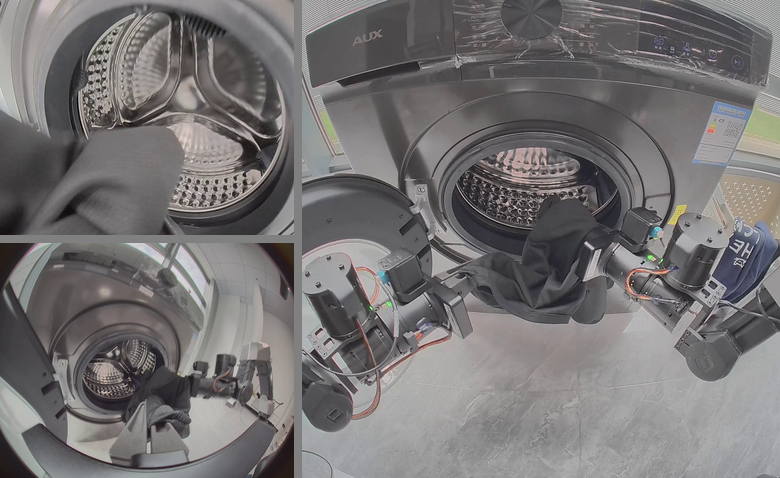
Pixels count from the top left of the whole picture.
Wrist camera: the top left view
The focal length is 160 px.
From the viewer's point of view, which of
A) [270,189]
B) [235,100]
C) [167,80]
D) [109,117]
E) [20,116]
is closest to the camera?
[270,189]

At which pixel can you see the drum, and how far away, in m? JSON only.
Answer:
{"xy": [196, 119], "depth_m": 0.402}

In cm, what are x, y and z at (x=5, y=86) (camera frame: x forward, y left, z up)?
(23.6, 28.2, 6.5)

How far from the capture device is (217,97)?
35.1 centimetres

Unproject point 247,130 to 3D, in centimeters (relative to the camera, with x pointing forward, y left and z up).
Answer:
(34.5, -24.7, -3.0)

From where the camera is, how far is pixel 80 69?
0.203 m

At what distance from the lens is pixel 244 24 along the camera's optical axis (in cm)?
6.5

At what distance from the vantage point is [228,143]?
0.380 meters

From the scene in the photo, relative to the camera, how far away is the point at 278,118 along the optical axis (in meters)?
0.296

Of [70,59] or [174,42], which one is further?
[174,42]

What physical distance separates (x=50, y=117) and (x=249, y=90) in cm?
39.3

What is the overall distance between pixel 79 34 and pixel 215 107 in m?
0.332

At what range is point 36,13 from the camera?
0.420ft

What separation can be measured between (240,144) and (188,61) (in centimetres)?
24.5

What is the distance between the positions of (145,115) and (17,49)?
1.210 feet

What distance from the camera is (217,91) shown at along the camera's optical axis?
13.65 inches

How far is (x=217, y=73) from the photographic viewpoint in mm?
335
